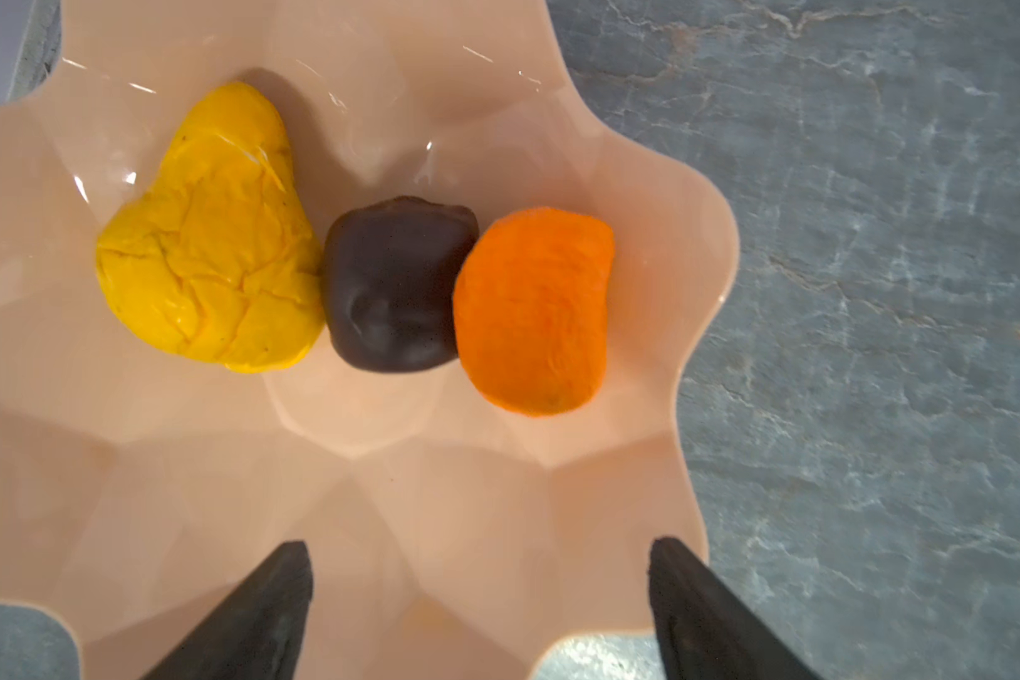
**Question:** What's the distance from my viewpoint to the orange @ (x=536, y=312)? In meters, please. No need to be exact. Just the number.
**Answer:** 0.11

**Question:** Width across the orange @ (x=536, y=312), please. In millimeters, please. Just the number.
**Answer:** 42

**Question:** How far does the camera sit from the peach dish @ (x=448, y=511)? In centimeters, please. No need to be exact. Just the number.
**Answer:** 17

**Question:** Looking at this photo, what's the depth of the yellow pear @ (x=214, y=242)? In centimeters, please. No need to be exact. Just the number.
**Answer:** 12

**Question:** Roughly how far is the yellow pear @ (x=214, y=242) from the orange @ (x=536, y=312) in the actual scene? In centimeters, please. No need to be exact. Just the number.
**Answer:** 9

